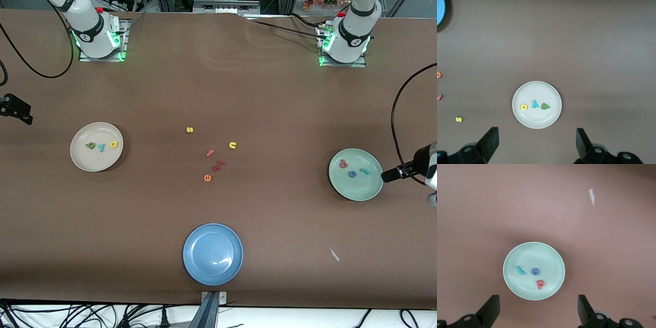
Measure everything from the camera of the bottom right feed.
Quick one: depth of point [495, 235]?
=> It's 427 mm away.
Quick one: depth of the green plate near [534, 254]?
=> It's 436 mm away.
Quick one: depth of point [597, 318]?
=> It's 102 mm away.
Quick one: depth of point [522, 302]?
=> It's 474 mm away.
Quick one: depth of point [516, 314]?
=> It's 482 mm away.
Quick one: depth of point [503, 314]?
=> It's 482 mm away.
